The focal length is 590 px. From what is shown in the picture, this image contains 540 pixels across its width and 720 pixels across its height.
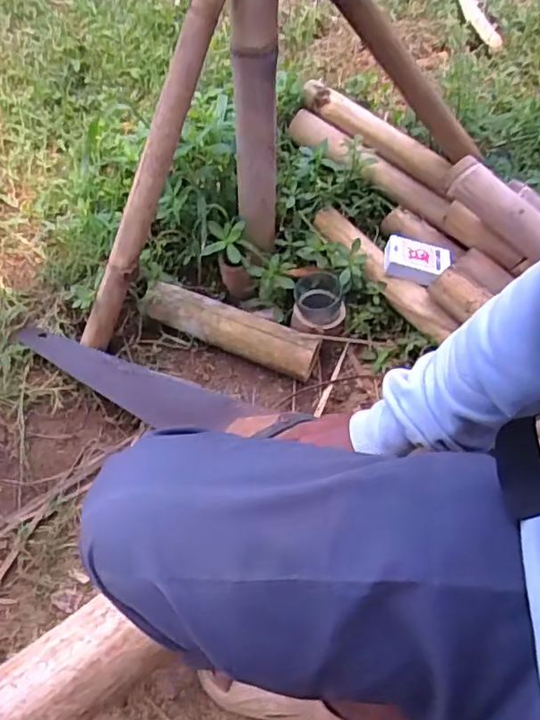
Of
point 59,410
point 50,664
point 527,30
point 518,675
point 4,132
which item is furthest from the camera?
point 527,30

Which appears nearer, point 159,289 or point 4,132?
point 159,289

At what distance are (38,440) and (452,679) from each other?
621 mm

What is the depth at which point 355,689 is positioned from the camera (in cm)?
40.0

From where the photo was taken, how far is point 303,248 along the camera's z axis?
0.890 m

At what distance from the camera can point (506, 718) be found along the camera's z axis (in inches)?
15.50

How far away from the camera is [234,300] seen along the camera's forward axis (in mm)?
935

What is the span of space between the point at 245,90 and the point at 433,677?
646 mm

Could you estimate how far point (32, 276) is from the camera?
0.904 metres

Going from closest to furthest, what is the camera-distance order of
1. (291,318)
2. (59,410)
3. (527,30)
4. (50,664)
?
(50,664) < (59,410) < (291,318) < (527,30)

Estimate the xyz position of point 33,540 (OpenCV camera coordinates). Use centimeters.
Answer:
(-29.6, 22.5, 73.7)

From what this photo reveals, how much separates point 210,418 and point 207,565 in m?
0.396

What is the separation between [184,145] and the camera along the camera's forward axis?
0.811m

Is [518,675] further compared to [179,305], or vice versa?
[179,305]

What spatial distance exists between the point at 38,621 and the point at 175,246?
1.832 ft

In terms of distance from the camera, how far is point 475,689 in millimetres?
400

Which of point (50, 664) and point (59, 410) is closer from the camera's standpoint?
point (50, 664)

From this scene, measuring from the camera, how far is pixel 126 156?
2.884 feet

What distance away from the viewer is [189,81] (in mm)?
672

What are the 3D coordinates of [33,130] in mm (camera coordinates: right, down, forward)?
(-421, -409, 1028)

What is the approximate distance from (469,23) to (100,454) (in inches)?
42.82

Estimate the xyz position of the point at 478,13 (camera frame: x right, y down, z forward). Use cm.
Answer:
(42.6, -71.0, 119.5)

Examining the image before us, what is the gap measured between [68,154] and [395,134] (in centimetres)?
55.5
